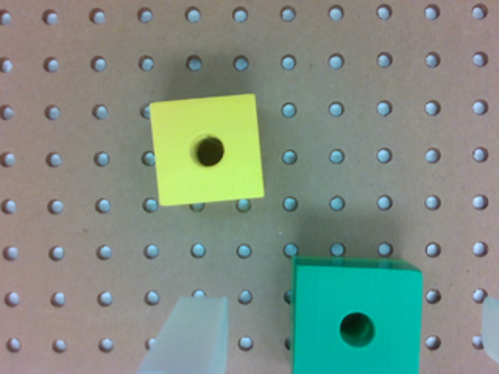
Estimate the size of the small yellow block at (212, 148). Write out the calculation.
True span ≈ 4.9 cm
Edge pixels: (155, 154), (259, 144)
Span in pixels = sqrt((259 - 155)^2 + (154 - 144)^2) = 104 px
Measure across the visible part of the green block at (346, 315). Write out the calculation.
True span ≈ 6.0 cm
Edge pixels: (292, 315), (420, 315)
Span in pixels = 420 - 292 = 128 px
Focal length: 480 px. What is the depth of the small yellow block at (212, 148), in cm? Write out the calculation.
Distance from the camera = focal length * true span / span in pixels = 480 * 4.9 / 104 = 22.6 cm
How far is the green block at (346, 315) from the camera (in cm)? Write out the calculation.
Distance from the camera = focal length * true span / span in pixels = 480 * 6.0 / 128 = 22.5 cm
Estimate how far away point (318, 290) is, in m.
0.23
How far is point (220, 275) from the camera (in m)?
0.26
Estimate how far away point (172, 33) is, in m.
0.26
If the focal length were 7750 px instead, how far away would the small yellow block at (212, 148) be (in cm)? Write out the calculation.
Distance from the camera = focal length * true span / span in pixels = 7750 * 4.9 / 104 = 365.1 cm
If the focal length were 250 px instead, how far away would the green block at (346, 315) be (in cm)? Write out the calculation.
Distance from the camera = focal length * true span / span in pixels = 250 * 6.0 / 128 = 11.7 cm
